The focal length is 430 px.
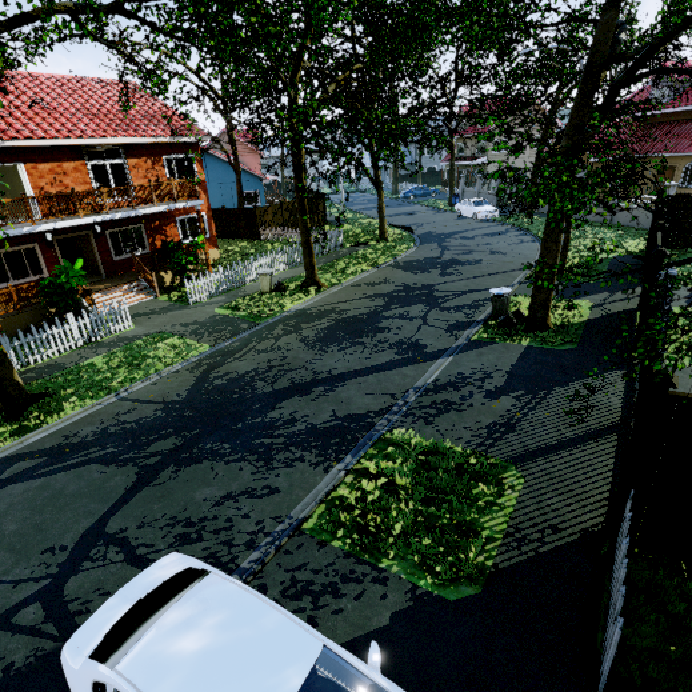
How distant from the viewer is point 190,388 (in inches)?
443

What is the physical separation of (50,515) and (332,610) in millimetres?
5376

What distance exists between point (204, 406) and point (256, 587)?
5.42m

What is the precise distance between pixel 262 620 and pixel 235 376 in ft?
27.6

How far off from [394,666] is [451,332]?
10.2 metres

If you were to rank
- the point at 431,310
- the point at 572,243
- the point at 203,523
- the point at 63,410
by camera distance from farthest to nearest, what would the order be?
the point at 572,243 → the point at 431,310 → the point at 63,410 → the point at 203,523

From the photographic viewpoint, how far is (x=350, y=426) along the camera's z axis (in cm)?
926

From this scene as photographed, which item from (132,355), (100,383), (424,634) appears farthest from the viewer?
(132,355)

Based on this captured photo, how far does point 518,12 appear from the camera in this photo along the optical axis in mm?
11986

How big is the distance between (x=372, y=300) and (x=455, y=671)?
13.6 meters

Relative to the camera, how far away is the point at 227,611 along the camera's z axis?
393 cm

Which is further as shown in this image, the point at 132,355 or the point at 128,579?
the point at 132,355

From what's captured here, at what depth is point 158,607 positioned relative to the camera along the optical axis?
14.7ft

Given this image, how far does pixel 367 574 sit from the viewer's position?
583 cm

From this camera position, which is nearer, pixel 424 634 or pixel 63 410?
pixel 424 634

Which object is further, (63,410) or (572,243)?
(572,243)

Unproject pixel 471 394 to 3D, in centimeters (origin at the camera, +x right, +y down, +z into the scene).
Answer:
(289, 113, 1006)

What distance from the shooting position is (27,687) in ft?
15.5

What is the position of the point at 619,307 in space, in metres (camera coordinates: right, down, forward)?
(8.86, -1.24, 14.37)

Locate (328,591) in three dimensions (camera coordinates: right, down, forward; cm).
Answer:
(-24, 328, 563)

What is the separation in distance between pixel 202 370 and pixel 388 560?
27.0 ft

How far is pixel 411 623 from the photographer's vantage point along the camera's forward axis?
516 cm

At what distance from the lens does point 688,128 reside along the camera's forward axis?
32.2 meters
